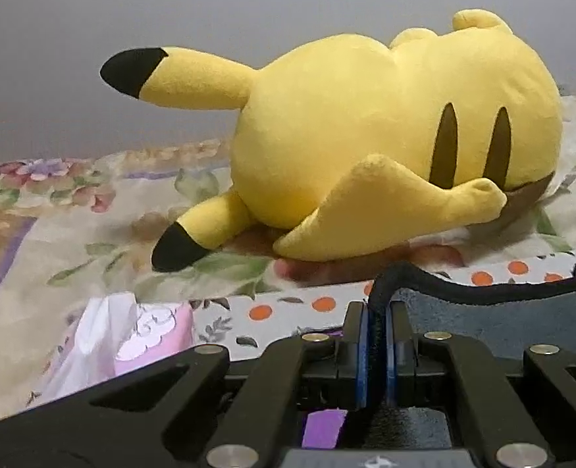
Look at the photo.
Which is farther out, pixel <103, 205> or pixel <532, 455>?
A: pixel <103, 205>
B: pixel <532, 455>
A
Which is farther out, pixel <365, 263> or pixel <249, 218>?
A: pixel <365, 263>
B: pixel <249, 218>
B
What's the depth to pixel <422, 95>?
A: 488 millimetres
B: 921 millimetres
A
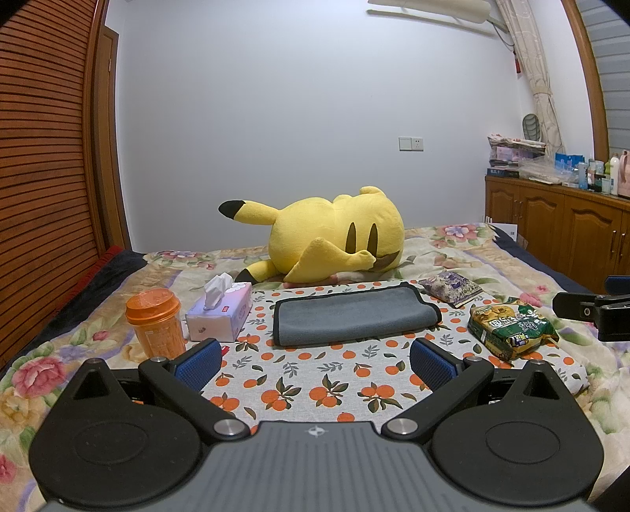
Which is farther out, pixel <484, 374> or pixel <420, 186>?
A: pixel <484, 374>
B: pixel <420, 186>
B
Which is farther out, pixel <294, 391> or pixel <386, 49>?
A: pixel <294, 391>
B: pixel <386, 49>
B
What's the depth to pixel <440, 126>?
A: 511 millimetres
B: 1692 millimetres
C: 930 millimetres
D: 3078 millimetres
B
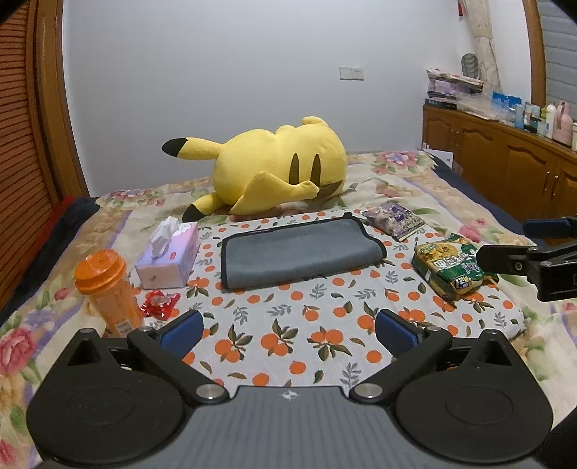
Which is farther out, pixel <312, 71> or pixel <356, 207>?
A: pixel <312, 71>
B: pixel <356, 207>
A
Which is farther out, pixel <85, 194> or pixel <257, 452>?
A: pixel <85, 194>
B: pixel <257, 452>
A
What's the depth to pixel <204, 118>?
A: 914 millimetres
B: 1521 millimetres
B
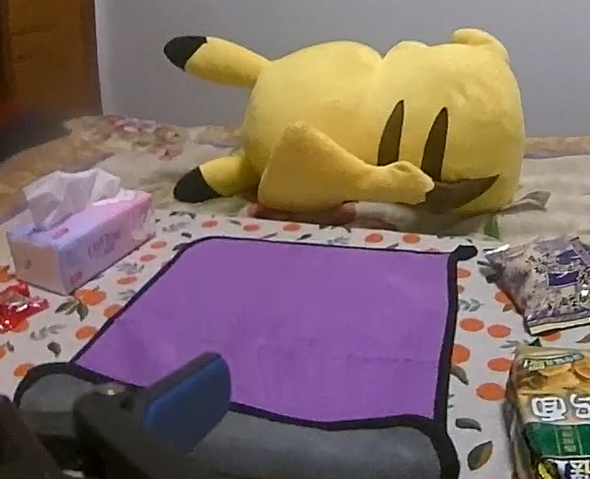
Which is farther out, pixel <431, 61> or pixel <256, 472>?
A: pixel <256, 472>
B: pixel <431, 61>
B
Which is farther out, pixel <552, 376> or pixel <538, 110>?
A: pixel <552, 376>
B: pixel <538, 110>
B
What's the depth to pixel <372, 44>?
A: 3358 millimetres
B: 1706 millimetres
B
